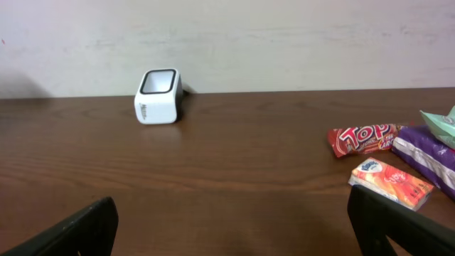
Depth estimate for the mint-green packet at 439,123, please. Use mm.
278 mm.
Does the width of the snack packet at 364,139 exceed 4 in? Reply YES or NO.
NO.
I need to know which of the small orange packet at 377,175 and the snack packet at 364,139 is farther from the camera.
The snack packet.
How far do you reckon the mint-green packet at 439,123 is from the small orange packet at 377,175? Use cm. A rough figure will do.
10 cm.
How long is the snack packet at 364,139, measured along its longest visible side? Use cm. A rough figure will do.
10 cm.
